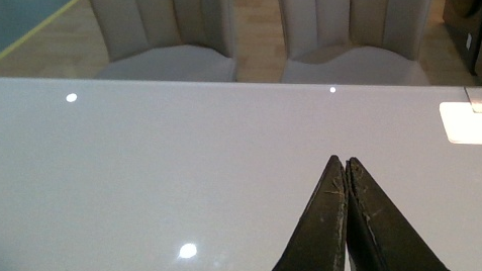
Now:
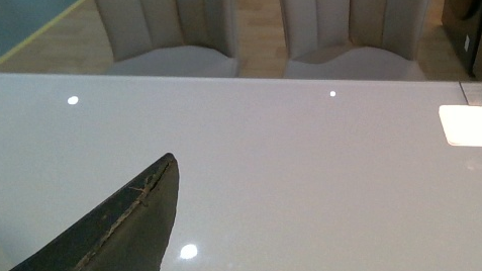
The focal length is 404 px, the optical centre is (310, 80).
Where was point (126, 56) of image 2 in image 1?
[122, 55]
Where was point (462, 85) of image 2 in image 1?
[467, 90]
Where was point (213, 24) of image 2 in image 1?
[211, 23]
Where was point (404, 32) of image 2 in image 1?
[406, 32]
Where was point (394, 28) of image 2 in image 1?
[395, 28]
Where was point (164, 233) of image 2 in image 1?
on the gripper
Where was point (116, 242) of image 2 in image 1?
on the gripper
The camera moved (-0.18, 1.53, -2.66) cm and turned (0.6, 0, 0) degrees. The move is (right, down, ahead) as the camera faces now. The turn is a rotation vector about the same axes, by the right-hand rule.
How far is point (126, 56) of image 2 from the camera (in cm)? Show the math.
Match in image 1: (122, 55)
Lens distortion: small
Without the rotation = (122, 55) rotated by (-0.6, 0, 0) degrees = (122, 59)
Shift in x = 122 - 126 = -4 px, too small to triangulate
Estimated depth: about 138.0 cm
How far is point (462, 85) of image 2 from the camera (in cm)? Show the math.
Match in image 1: (467, 90)
Lens distortion: small
Without the rotation = (467, 90) rotated by (-0.6, 0, 0) degrees = (467, 94)
Shift in y = 94 - 85 = 9 px, too small to triangulate
Estimated depth: about 74.3 cm
